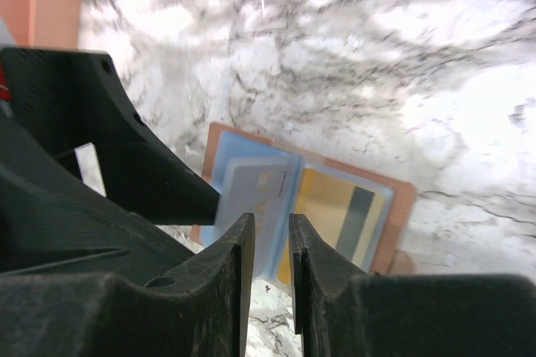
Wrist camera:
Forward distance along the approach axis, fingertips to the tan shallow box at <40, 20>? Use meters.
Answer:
0.241 meters ahead.
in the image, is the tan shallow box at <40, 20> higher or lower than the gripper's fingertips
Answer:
The tan shallow box at <40, 20> is higher in the image.
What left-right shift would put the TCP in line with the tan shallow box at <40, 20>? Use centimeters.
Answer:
Around 23.2 centimeters to the left.
